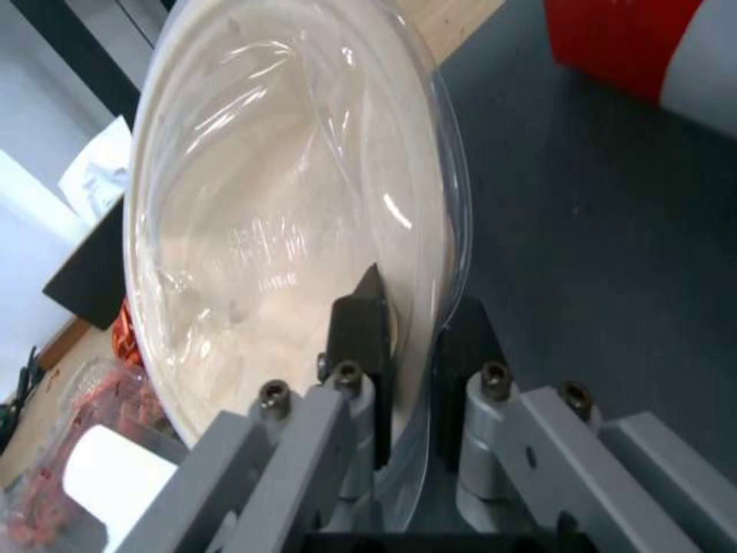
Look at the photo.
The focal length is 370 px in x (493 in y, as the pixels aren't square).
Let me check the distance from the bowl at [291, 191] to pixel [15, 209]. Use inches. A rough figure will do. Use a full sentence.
The segment joining the bowl at [291, 191] and pixel [15, 209] has a length of 21 in.
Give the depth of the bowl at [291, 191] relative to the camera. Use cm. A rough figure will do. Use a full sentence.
Looking through the camera, the bowl at [291, 191] is about 16 cm away.
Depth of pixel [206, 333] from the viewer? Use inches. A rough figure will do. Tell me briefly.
Pixel [206, 333] has a depth from the camera of 7 in.
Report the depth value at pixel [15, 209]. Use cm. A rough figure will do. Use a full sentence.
From the viewpoint of this photo, pixel [15, 209] is 49 cm away.
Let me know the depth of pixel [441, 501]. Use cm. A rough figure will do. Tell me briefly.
Looking through the camera, pixel [441, 501] is about 14 cm away.
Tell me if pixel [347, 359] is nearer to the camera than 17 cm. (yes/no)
yes
